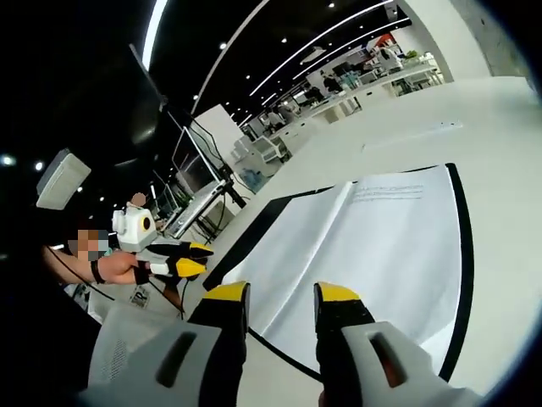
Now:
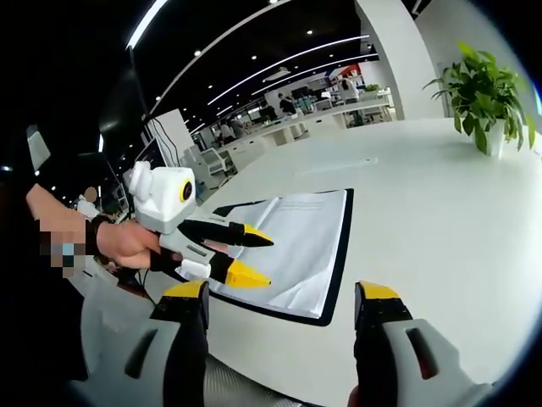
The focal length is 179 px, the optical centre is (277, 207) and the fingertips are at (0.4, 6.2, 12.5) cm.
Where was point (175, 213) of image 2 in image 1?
[141, 238]
